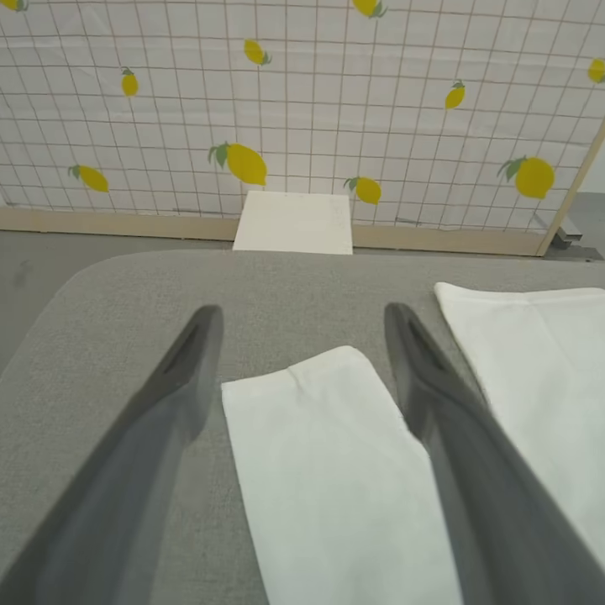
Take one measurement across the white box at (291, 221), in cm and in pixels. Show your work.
Real size ≈ 22.2 cm
Opposite edges: (240, 219), (351, 224)
Size in pixels = √((351 - 240)² + (224 - 219)²) = 111 px
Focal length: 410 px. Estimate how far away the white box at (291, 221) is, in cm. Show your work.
Depth = focal length × real size / size in pixels = 410 × 22.2 / 111 = 82.0 cm
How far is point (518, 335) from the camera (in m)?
0.320
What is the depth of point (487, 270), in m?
0.382
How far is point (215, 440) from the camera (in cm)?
26.6
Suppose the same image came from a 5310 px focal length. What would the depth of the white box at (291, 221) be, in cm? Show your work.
Depth = focal length × real size / size in pixels = 5310 × 22.2 / 111 = 1062.0 cm
